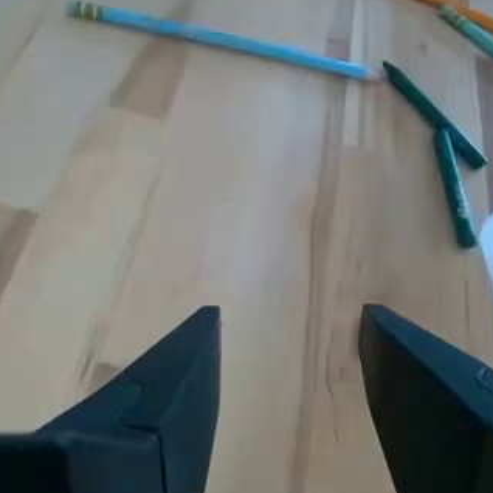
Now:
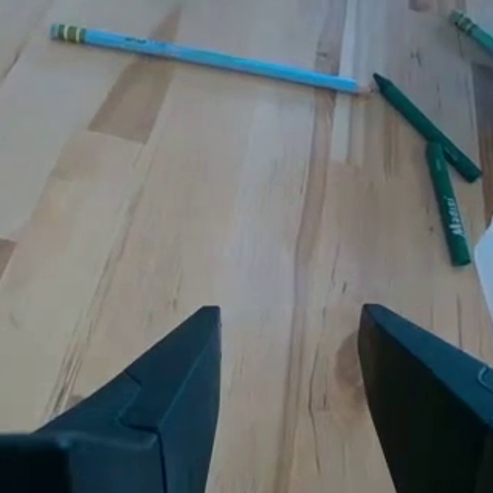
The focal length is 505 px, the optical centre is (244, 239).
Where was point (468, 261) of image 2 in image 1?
[474, 243]
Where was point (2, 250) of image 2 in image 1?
[24, 221]
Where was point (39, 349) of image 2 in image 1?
[65, 318]
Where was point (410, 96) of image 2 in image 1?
[417, 86]
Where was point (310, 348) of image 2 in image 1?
[327, 322]
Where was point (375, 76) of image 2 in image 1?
[385, 64]
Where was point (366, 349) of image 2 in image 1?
on the gripper
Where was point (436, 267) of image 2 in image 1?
[444, 249]
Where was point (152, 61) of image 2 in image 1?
[170, 41]
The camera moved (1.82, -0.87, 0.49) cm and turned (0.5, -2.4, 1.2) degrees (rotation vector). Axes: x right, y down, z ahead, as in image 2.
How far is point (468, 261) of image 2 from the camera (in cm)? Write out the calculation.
Match in image 1: (474, 243)
Lens distortion: small
With the camera's turn undone = (474, 243) rotated by (-0.5, 2.4, -1.2) degrees = (500, 242)
Disparity in x = 500 - 468 = 32 px
Pixels from centre = 500 - 244 = 256 px
Depth = (focal length × move right - pixels from centre × move ahead) / disparity = (505 × 1.82 - 256 × 0.49) / 32 = (919.1 - 125.44) / 32 = 793.66 / 32 = 24.8 cm
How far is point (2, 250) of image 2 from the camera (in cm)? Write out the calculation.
Match in image 1: (24, 221)
Lens distortion: small
With the camera's turn undone = (24, 221) rotated by (-0.5, 2.4, -1.2) degrees = (49, 230)
Disparity in x = 49 - 2 = 47 px
Pixels from centre = 49 - 244 = -195 px
Depth = (focal length × move right - pixels from centre × move ahead) / disparity = (505 × 1.82 - (-195) × 0.49) / 47 = (919.1 - (-95.55)) / 47 = 1014.65 / 47 = 21.6 cm
